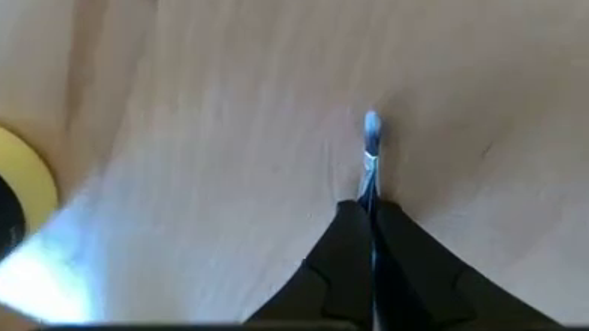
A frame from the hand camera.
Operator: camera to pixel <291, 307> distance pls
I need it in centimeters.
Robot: 6.3 centimeters
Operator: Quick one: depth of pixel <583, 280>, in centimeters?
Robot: 10.3 centimeters
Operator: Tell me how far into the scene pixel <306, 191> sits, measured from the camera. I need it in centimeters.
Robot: 11.0 centimeters
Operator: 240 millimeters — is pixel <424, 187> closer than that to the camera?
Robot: yep
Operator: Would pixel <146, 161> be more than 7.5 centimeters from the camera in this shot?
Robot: yep
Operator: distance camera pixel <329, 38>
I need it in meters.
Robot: 0.090 meters
